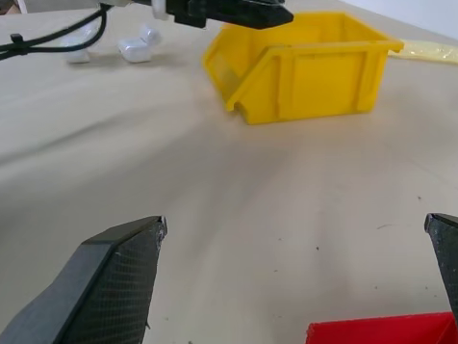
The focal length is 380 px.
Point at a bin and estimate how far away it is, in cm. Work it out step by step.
Position in the image: (317, 66)
Edge pixels: (210, 76), (387, 56)
Apparent span = sqrt((387 - 210)**2 + (76 - 56)**2) = 178 px
Actual span ~ 18.0 cm
Distance = focal length * actual span / apparent span = 380 * 18.0 / 178 = 38.4 cm
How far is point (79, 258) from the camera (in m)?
0.070
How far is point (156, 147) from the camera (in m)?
0.343
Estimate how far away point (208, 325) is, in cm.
20.7
